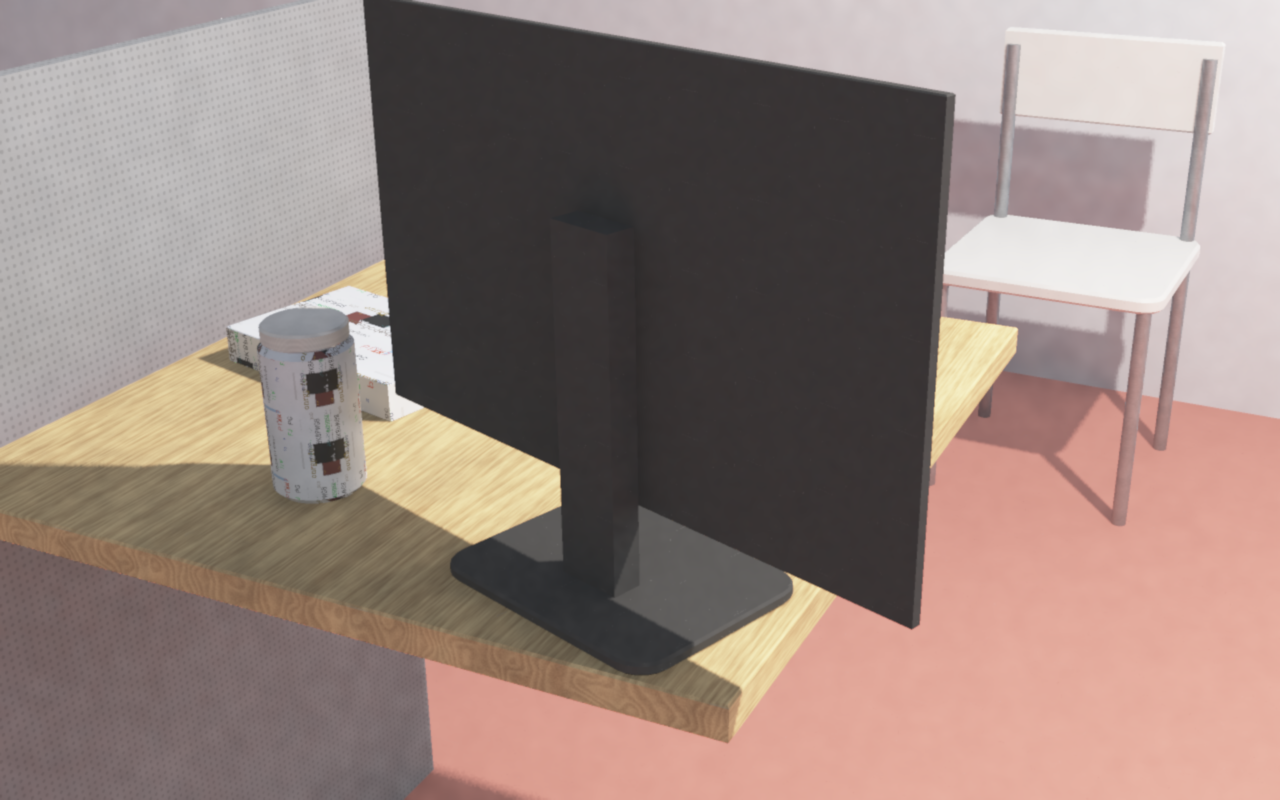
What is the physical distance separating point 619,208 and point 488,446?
0.403 meters

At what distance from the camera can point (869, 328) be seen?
2.932ft

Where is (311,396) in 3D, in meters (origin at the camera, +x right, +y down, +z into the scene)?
(-0.261, -0.003, 1.224)

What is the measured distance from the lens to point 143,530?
122.8 cm

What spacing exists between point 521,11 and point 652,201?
10.204 feet

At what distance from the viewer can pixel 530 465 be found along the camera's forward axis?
132.8cm

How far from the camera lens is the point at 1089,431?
3.353 m

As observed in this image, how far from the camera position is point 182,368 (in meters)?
1.545

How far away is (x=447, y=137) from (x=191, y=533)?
0.378m

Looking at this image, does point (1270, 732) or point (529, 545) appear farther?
point (1270, 732)

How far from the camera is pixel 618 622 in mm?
1072

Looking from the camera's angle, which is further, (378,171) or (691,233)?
(378,171)

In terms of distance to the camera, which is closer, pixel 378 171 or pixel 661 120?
pixel 661 120

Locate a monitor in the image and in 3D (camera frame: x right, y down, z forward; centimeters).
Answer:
(667, 315), at (1.8, -5.6, 101.6)

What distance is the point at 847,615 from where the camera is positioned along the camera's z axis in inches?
105.04

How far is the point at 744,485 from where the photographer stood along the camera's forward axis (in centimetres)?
100.9

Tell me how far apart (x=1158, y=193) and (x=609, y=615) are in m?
2.616

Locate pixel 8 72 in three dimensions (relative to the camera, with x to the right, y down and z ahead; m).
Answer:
(-0.570, -0.296, 1.393)
